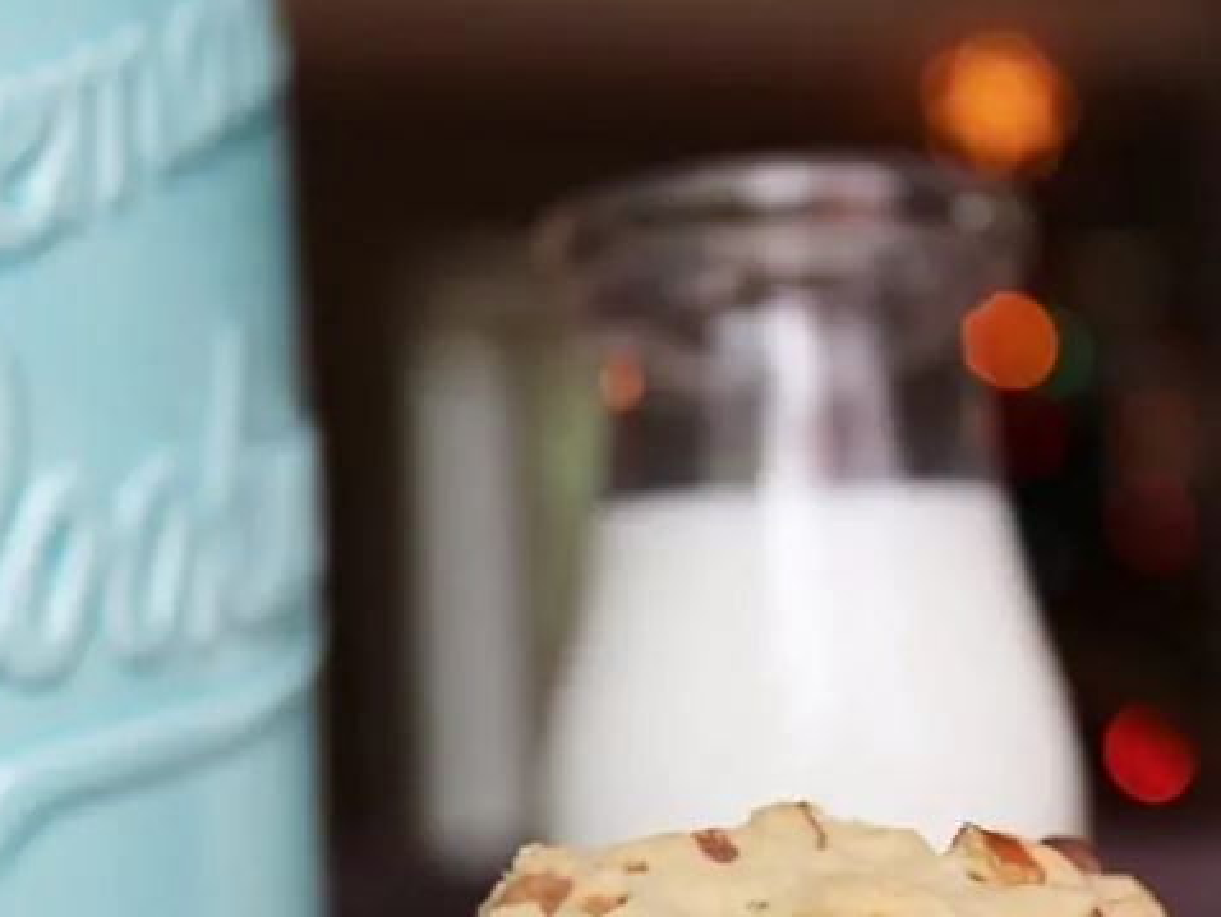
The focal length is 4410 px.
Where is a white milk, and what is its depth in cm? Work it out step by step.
Position in the image: (811, 667)
Endpoints: (565, 667), (1056, 662)
Size in the image = sqrt((1056 - 565)^2 + (667 - 662)^2) = 491 px
Real size: about 5.8 cm
Depth = focal length * real size / size in the image = 4410 * 5.8 / 491 = 52.1 cm
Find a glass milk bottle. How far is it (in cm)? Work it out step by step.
Position in the image: (800, 512)
Endpoints: (775, 164), (821, 803)
Size in the image = sqrt((821 - 775)^2 + (803 - 164)^2) = 641 px
Real size: about 7.7 cm
Depth = focal length * real size / size in the image = 4410 * 7.7 / 641 = 53.0 cm
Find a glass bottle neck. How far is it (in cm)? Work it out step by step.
Position in the image: (798, 402)
Endpoints: (614, 417), (977, 397)
Size in the image = sqrt((977 - 614)^2 + (417 - 397)^2) = 364 px
Real size: about 4.4 cm
Depth = focal length * real size / size in the image = 4410 * 4.4 / 364 = 53.3 cm
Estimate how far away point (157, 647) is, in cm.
43.9
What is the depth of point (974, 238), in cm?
53.5
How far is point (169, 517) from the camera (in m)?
0.440
